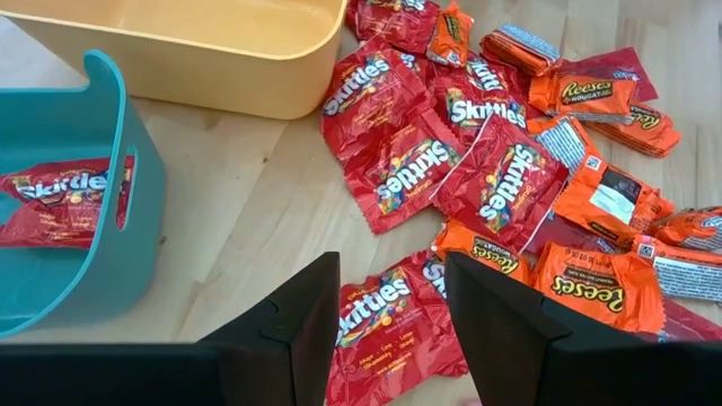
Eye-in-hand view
Find x, y, z, in cm, such that the red candy packet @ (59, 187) is at the fingertip point plus (x, y, z) along the camera axes x right, y down, z forward.
=> (-19.7, -3.1, 11.3)
